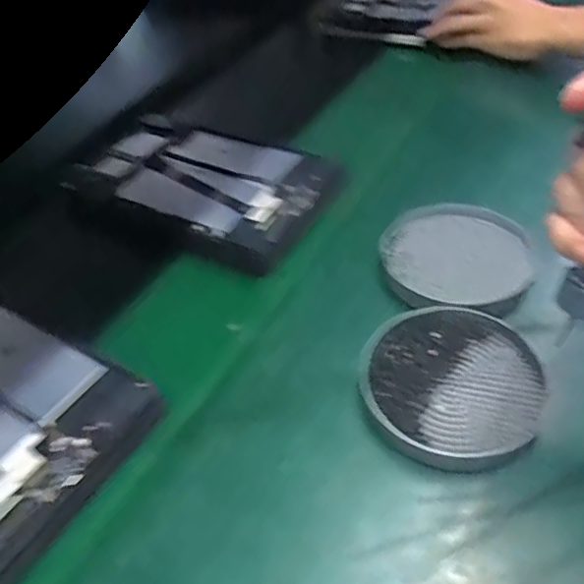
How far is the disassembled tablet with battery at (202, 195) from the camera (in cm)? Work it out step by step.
Opposite edges: (75, 163), (295, 245)
True span ≈ 22.9 cm
Apparent span = √((295 − 75)² + (245 − 163)²) = 235 px
Focal length ≈ 580 px
Distance from the camera = focal length × true span ÷ apparent span = 580 × 22.9 ÷ 235 = 56.5 cm
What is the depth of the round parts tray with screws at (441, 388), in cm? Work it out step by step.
Opposite edges: (358, 388), (546, 388)
True span ≈ 12.3 cm
Apparent span = 546 − 358 = 188 px
Distance from the camera = focal length × true span ÷ apparent span = 580 × 12.3 ÷ 188 = 37.9 cm
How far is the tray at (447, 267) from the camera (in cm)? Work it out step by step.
Opposite edges: (380, 260), (534, 260)
True span ≈ 12.2 cm
Apparent span = 534 − 380 = 154 px
Distance from the camera = focal length × true span ÷ apparent span = 580 × 12.2 ÷ 154 = 45.9 cm
